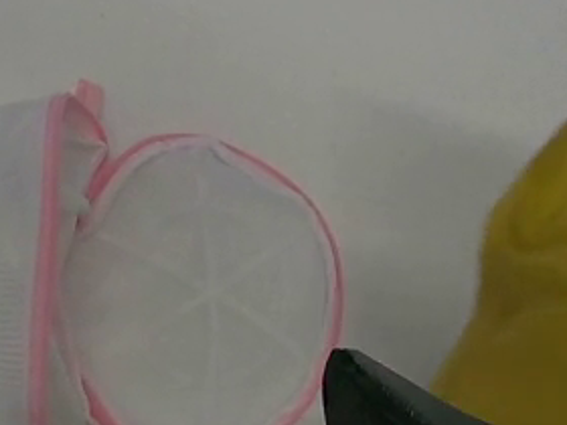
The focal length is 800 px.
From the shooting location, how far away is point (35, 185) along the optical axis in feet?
0.903

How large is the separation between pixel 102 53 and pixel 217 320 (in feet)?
0.478

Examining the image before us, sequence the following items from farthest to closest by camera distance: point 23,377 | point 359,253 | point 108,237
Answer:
1. point 359,253
2. point 108,237
3. point 23,377

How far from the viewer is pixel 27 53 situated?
37.5cm

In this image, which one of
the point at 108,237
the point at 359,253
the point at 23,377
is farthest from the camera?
the point at 359,253

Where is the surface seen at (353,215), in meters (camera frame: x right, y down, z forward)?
(0.037, 0.002, 0.450)

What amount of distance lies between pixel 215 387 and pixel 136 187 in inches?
4.19

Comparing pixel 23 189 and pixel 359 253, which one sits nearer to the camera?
pixel 23 189

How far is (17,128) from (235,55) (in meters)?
0.165

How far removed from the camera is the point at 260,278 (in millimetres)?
410

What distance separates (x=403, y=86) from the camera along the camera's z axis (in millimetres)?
480

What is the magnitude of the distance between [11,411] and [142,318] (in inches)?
4.74

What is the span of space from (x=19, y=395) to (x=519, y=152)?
1.170ft

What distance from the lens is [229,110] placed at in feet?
1.388

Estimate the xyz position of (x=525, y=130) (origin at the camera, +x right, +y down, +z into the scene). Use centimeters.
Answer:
(14.3, -4.9, 51.9)

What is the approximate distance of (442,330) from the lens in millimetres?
466

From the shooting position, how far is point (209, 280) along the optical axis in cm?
39.5

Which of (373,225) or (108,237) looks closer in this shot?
(108,237)

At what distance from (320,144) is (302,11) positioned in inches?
2.97

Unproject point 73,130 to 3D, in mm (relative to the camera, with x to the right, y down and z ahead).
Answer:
(-94, -37, 350)

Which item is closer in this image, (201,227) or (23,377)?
(23,377)

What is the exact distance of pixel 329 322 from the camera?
1.403 feet

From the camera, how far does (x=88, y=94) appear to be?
0.386m
